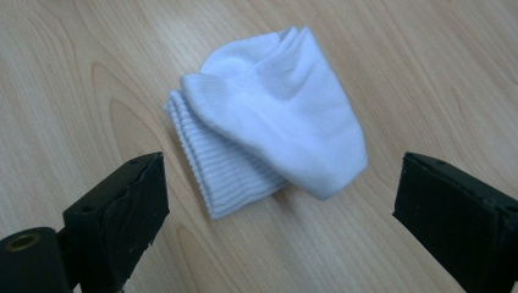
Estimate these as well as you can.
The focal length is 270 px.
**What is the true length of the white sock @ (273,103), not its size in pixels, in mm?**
101

